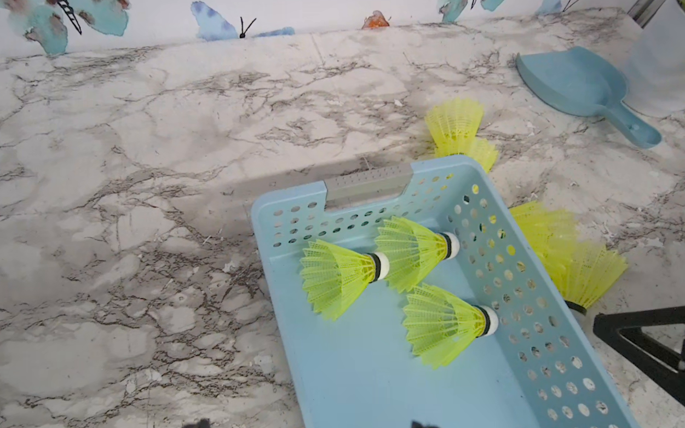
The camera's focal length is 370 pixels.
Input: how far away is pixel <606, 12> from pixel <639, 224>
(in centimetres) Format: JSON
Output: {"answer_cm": 42}
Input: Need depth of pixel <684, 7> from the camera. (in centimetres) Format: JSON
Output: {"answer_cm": 49}
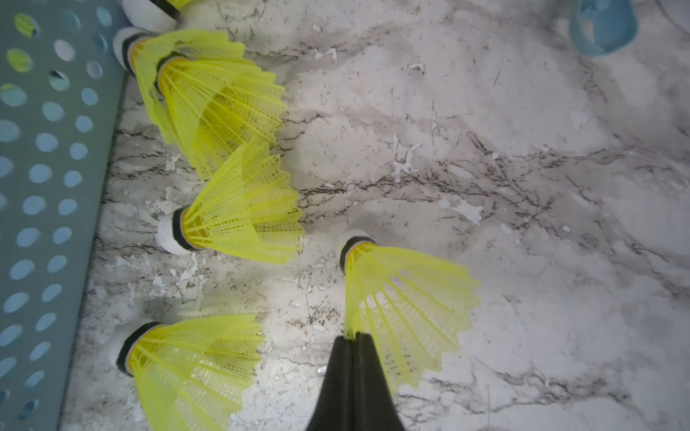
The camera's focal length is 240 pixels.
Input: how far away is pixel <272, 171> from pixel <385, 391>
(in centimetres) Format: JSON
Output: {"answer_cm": 13}
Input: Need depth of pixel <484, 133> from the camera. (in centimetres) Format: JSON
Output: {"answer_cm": 17}
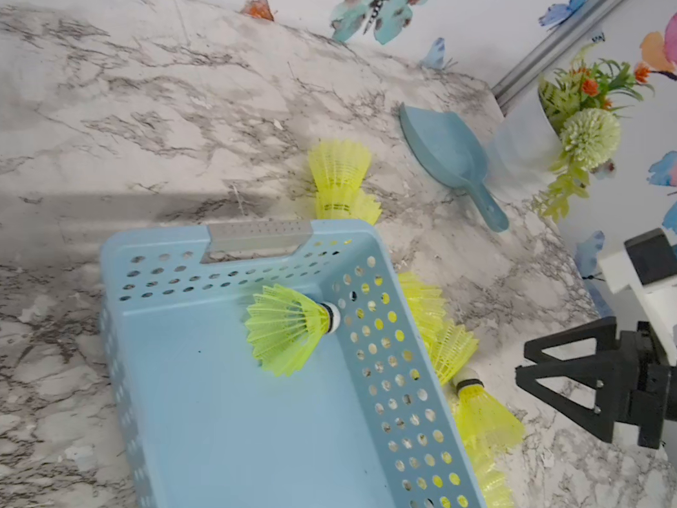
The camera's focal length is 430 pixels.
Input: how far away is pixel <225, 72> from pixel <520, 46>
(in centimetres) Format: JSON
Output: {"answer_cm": 55}
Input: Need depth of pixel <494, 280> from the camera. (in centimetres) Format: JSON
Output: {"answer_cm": 58}
